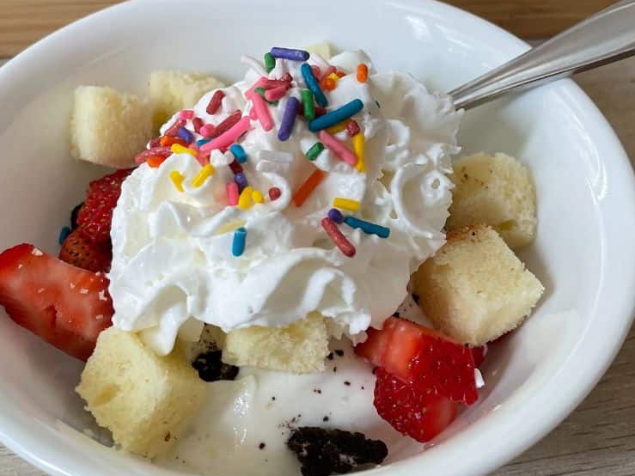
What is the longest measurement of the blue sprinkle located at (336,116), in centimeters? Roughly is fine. 1 cm.
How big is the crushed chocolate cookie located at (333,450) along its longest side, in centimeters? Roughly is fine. 2 cm.
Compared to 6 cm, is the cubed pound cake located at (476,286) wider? Nope.
